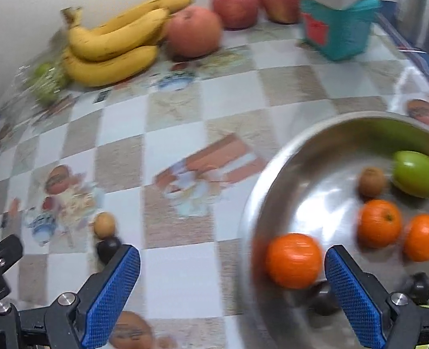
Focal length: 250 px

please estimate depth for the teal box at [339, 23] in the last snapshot About 20.8 cm
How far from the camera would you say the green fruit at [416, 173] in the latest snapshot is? About 15.2 cm
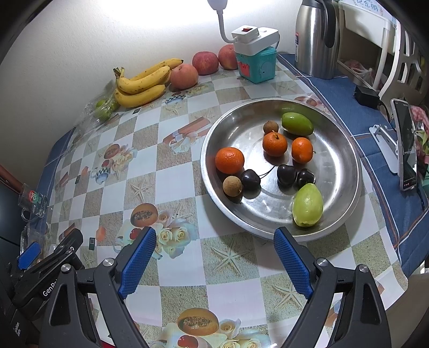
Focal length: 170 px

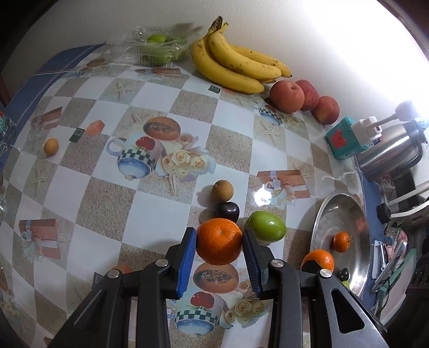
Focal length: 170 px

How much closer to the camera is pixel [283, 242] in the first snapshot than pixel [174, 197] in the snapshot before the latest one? 8.6 cm
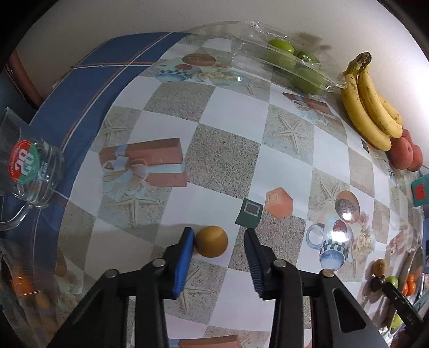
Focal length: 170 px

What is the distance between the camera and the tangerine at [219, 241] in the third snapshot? About 11.4 cm
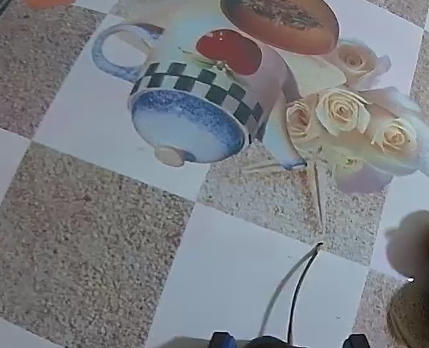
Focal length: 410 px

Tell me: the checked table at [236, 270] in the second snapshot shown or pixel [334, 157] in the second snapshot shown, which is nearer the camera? The checked table at [236, 270] in the second snapshot shown
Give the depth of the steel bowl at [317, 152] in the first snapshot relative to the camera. About 19.1 cm
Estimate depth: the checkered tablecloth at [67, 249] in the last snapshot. About 13.0 cm
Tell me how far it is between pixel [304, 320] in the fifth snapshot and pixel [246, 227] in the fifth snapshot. About 3.8 cm
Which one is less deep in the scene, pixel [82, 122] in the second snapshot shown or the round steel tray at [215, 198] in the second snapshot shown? The round steel tray at [215, 198] in the second snapshot shown
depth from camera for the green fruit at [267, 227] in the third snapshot About 17.3 cm
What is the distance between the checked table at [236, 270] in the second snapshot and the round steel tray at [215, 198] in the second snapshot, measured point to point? About 9.4 cm
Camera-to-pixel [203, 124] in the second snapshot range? About 29.7 cm
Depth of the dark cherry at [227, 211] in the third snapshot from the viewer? About 17.5 cm
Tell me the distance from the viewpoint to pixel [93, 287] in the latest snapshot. About 12.7 cm
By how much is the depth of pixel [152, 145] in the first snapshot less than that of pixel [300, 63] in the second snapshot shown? 6.2 cm
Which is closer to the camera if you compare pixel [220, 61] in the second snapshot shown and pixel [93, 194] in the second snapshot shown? Pixel [93, 194] in the second snapshot shown
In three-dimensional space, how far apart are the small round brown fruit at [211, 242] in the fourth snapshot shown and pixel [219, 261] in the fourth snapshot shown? About 3.0 cm
